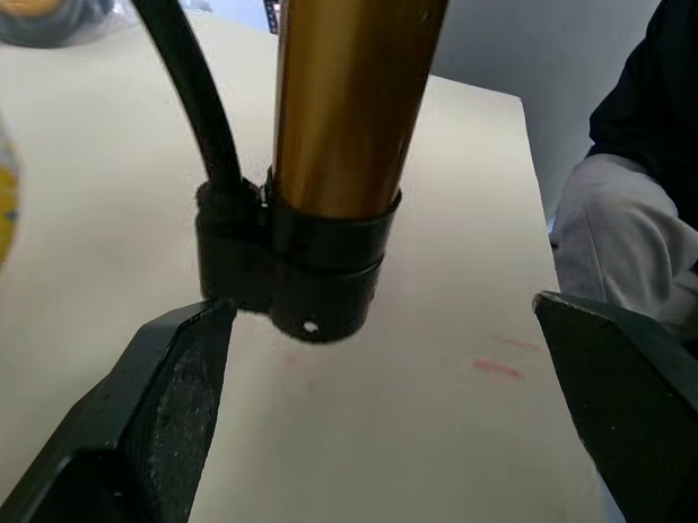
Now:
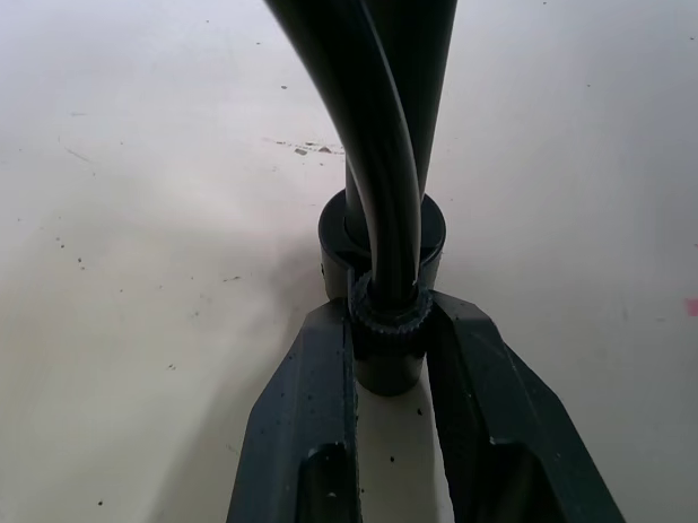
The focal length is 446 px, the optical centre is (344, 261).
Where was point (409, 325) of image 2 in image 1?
moved
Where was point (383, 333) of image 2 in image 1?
moved
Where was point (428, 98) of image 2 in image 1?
on the gripper
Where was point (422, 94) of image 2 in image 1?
on the gripper
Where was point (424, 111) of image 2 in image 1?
on the gripper
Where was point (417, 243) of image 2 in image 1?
on the gripper
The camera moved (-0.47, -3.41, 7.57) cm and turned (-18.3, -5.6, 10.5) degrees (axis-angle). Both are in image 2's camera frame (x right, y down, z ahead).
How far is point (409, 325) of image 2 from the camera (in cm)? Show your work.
Match in image 1: it moved, so can't triangulate
Depth by eye ≈ 7.9 cm
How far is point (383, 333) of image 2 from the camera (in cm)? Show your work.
Match in image 1: it moved, so can't triangulate
Depth by eye ≈ 7.9 cm
